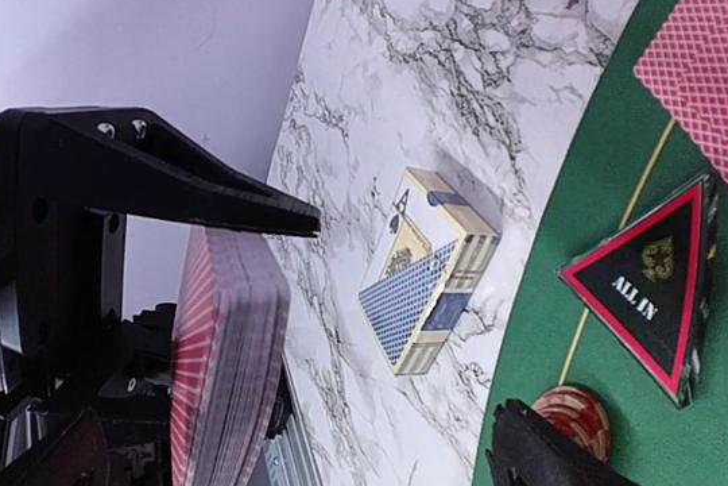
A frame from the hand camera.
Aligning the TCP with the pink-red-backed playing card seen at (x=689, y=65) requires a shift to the right.
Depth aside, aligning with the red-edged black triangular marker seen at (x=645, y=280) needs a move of 10 centimetres to the right and 2 centimetres up.
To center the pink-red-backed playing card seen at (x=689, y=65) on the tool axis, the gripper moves 12 centimetres to the right and 8 centimetres up.
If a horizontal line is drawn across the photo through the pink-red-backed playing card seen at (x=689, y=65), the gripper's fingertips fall below it.
